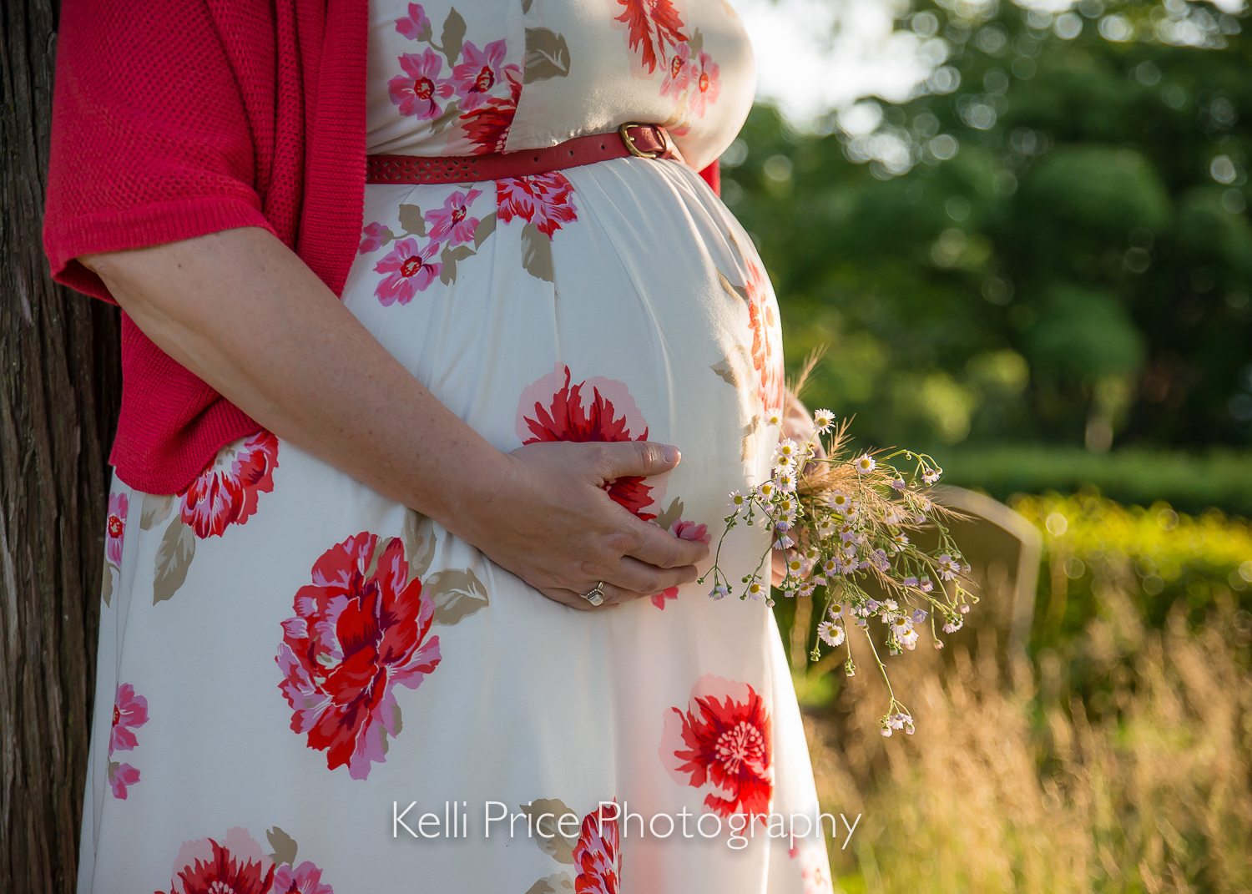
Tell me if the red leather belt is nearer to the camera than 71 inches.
yes
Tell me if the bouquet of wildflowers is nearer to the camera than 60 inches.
yes
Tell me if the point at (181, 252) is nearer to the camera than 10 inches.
no
